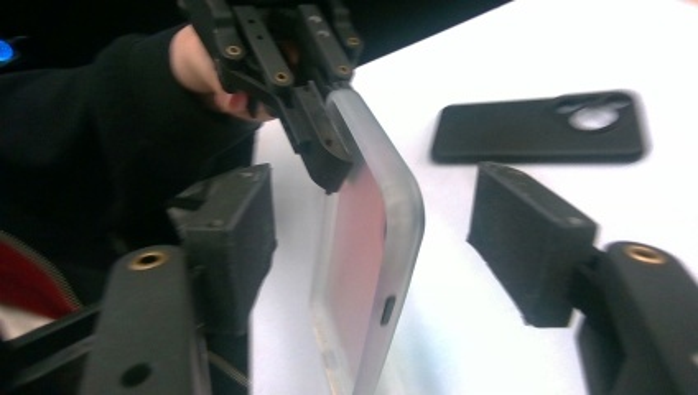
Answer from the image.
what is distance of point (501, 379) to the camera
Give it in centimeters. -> Roughly 20.6 cm from the viewpoint.
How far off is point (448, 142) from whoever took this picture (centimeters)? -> Estimated at 33.6 cm.
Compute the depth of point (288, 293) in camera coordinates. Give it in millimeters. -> Roughly 296 mm from the viewpoint.
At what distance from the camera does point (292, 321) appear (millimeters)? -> I'd estimate 278 mm.
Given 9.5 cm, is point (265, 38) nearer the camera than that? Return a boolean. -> False
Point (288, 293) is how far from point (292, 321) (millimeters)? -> That's roughly 25 mm.
